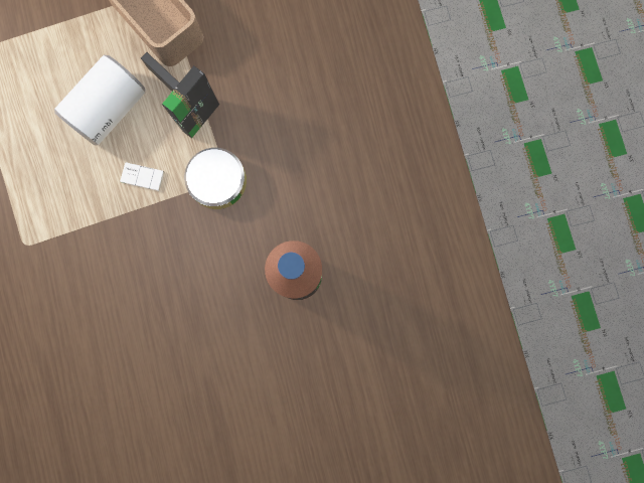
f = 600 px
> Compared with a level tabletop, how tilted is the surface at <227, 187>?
about 0°
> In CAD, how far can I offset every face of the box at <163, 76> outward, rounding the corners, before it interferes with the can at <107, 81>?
about 2.6 cm
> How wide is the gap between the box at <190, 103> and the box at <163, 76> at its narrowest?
about 2.1 cm
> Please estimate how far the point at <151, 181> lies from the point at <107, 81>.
about 14.9 cm
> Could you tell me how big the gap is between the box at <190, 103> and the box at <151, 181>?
about 6.3 cm
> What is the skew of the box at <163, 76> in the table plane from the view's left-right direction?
about 44°
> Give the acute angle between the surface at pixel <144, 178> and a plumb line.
about 90°
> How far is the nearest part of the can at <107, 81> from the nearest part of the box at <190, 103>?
about 6.8 cm
